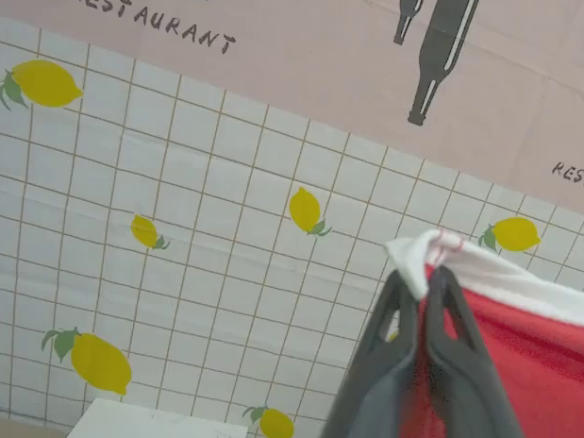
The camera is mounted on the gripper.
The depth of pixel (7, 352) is 0.705 metres.
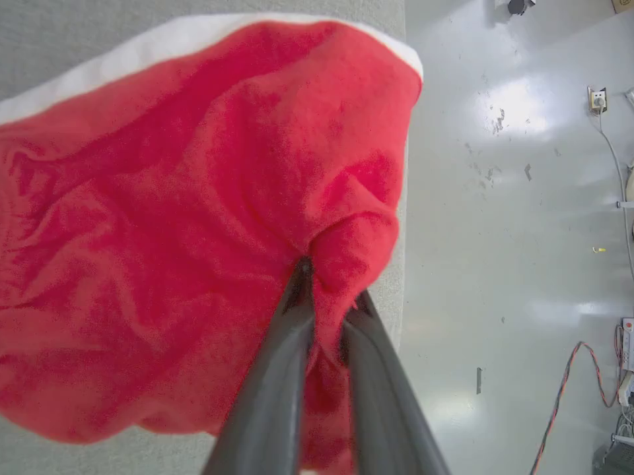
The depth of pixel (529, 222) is 1.194 metres.
